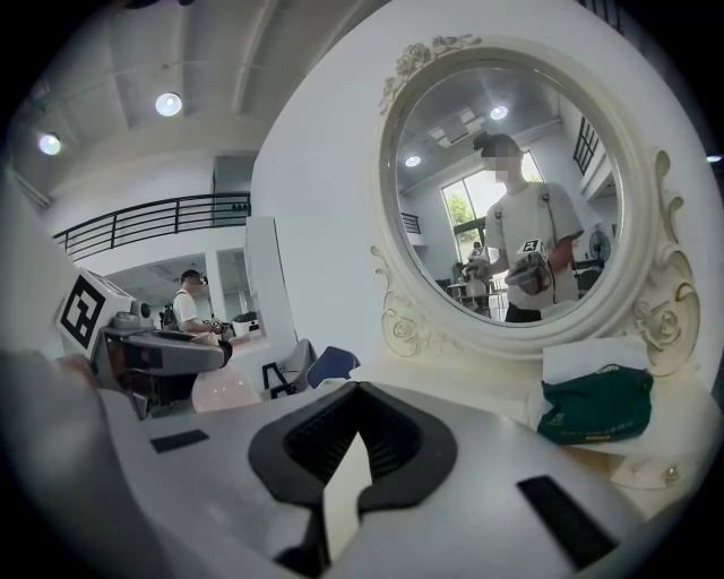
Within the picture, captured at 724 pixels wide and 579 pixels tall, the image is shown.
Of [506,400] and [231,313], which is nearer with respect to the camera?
[506,400]

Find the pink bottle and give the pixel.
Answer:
[225, 391]

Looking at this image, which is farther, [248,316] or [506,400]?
[248,316]

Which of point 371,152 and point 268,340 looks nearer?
point 371,152

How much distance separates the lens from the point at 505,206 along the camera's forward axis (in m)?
0.226

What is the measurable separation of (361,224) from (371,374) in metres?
0.418

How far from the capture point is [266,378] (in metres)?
1.167

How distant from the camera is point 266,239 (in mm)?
1348

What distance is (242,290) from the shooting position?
112.57 inches

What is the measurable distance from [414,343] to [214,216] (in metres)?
4.223

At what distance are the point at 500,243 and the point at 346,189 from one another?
468 mm

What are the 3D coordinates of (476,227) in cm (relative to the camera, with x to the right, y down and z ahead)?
(21.3, -12.0, 27.4)

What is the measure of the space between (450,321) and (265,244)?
1524 millimetres

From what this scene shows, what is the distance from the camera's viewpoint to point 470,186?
0.264 metres

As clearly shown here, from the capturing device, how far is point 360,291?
556 mm

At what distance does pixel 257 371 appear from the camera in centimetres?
116.7

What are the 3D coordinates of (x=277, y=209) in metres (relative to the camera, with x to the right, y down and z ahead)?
(-0.700, -0.677, 1.241)

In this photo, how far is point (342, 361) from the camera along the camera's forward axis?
0.731 m
